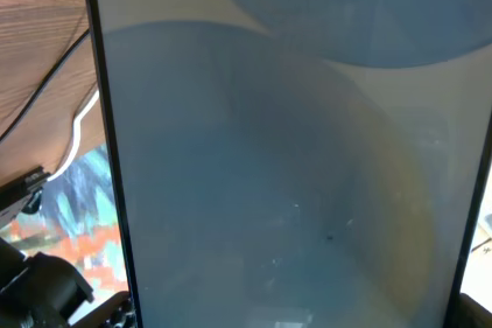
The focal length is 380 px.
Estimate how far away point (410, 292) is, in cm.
8.4
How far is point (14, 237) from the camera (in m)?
1.157
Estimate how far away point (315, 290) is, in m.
0.085
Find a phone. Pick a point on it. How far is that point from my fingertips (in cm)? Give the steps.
Where the fingertips would meet: pixel (276, 313), depth ≈ 9.5 cm
Phone: pixel (304, 84), depth ≈ 7.0 cm
Ahead = object depth - fingertip depth = 7.0 - 9.5 = -2.5 cm
Right of the fingertips ≈ 0.5 cm
Down from the fingertips ≈ -5.1 cm
Distance = sqrt(ahead^2 + right^2 + down^2) = sqrt((-2.5)^2 + 0.5^2 + (-5.1)^2) = 5.7 cm
